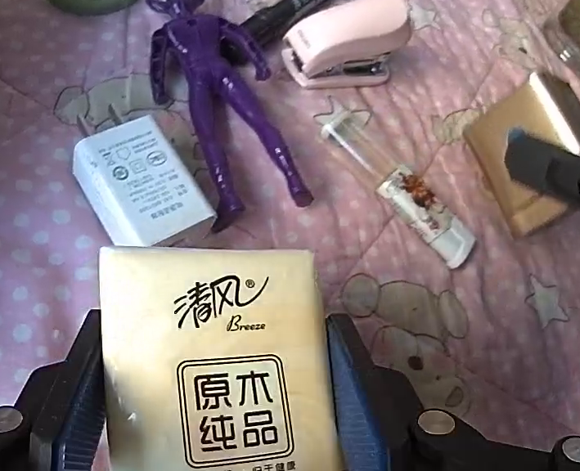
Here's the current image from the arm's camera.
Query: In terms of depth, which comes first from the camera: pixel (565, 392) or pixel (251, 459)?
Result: Pixel (251, 459)
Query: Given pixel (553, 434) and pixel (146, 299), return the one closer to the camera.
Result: Pixel (146, 299)
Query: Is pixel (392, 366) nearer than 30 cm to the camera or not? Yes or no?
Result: Yes
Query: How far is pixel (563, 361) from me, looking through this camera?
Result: Approximately 20.9 cm
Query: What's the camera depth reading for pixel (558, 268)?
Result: Approximately 23.4 cm
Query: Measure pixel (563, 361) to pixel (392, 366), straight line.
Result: Approximately 10.0 cm
